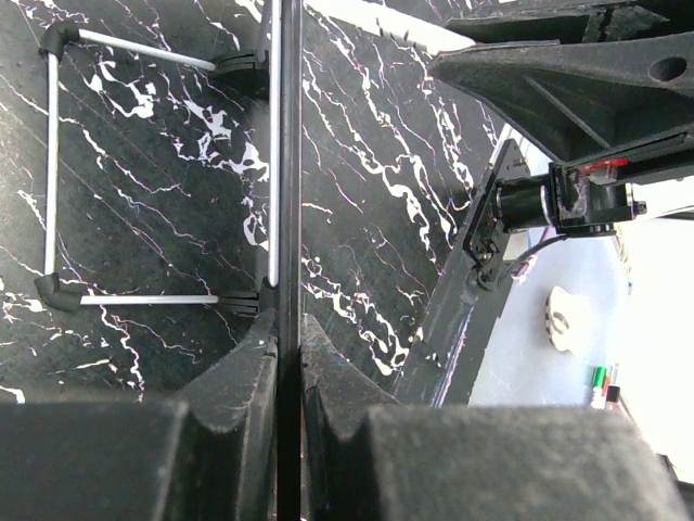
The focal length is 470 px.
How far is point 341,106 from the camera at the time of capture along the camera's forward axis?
410 millimetres

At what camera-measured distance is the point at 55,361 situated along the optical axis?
0.231 meters

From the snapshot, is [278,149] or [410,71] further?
[410,71]

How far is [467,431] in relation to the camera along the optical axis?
0.033 m

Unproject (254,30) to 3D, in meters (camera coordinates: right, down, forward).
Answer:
(-0.070, -0.172, 0.345)

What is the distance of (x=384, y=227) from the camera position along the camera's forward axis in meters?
0.443

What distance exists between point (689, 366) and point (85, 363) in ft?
3.579

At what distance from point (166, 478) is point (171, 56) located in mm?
316

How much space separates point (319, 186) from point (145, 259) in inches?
6.35

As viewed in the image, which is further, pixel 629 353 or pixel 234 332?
pixel 629 353

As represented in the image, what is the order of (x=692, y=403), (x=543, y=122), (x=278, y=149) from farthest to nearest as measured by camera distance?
(x=692, y=403)
(x=543, y=122)
(x=278, y=149)

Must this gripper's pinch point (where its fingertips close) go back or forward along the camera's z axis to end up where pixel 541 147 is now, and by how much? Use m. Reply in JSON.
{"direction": "forward", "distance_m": 0.068}

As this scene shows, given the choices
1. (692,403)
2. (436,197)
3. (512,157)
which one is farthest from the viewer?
(692,403)

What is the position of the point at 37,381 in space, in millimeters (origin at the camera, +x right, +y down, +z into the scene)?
(-160, 63, 224)

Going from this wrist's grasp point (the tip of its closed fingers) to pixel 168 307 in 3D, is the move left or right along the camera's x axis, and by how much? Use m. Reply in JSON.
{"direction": "left", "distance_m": 0.092}

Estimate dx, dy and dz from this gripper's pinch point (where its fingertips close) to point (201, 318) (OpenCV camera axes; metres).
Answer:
(-0.076, 0.018, 0.149)

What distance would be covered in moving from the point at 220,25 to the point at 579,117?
24.6cm

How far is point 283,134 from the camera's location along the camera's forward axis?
118 millimetres

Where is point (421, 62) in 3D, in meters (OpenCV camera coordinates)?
(0.077, -0.210, 0.509)

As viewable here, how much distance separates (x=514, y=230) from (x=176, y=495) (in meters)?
0.617

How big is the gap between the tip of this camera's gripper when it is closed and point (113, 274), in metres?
0.159

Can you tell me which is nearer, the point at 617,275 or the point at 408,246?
the point at 408,246

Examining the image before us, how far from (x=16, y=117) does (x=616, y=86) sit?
0.273 m

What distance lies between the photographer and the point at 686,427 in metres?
0.943

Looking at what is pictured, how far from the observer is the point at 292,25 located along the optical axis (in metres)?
0.120

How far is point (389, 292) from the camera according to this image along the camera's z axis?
1.452 feet

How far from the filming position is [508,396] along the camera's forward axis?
0.604 m
